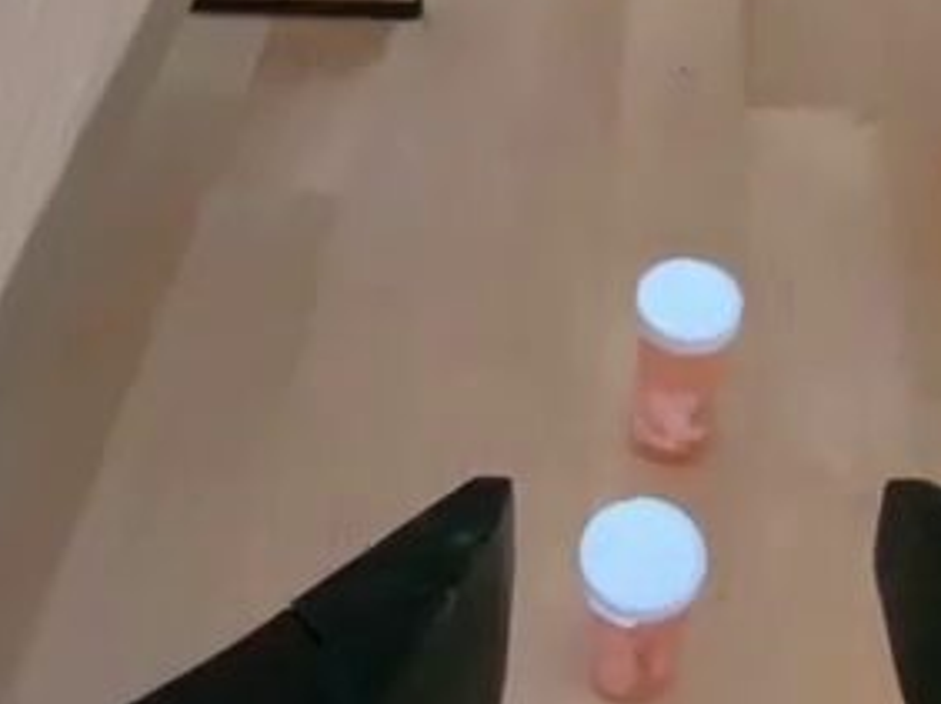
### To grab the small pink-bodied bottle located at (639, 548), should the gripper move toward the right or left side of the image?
Right.

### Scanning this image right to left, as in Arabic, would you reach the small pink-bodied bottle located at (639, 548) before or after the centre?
Before.

